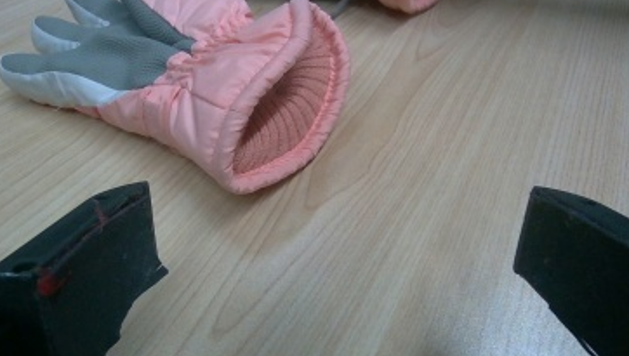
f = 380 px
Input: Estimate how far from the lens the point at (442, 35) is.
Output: Approximately 0.247 m.
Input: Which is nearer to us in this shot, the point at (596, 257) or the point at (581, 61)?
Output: The point at (596, 257).
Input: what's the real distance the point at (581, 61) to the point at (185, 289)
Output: Approximately 0.241 m.
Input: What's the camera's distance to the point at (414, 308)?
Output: Approximately 0.124 m.
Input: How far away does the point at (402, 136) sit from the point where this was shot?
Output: Approximately 0.182 m.
